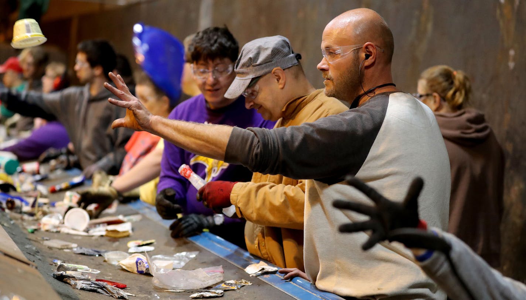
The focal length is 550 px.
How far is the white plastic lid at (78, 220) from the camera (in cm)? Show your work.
Opposite edges: (63, 219), (89, 219)
Real span ~ 17.9 cm
Span in the image = 89 - 63 = 26 px
Distance = focal length * real span / span in the image = 550 * 17.9 / 26 = 378.7 cm
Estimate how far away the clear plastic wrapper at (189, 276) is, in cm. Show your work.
Opposite edges: (149, 267), (223, 280)
Real span ~ 35.9 cm
Span in the image = sqrt((223 - 149)**2 + (280 - 267)**2) = 75 px
Distance = focal length * real span / span in the image = 550 * 35.9 / 75 = 263.3 cm
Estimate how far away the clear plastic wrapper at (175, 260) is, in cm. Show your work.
Opposite edges: (150, 258), (198, 252)
Real span ~ 26.8 cm
Span in the image = sqrt((198 - 150)**2 + (258 - 252)**2) = 48 px
Distance = focal length * real span / span in the image = 550 * 26.8 / 48 = 307.1 cm
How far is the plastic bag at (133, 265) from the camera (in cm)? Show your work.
Opposite edges: (117, 264), (149, 266)
Real span ~ 16.3 cm
Span in the image = sqrt((149 - 117)**2 + (266 - 264)**2) = 32 px
Distance = focal length * real span / span in the image = 550 * 16.3 / 32 = 280.2 cm
